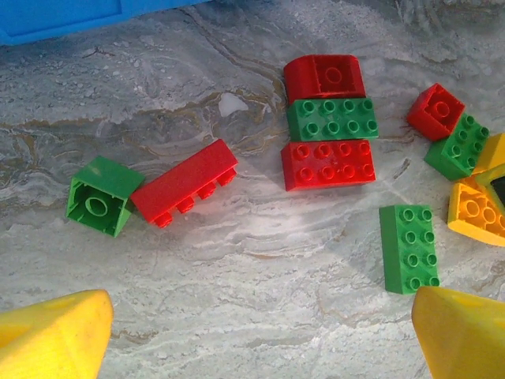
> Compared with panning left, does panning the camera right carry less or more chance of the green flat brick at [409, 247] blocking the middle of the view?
More.
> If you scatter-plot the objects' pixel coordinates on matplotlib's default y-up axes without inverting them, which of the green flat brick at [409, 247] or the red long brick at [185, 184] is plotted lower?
The red long brick.
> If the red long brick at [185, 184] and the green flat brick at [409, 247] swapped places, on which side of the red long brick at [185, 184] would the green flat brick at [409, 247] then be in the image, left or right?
Left.
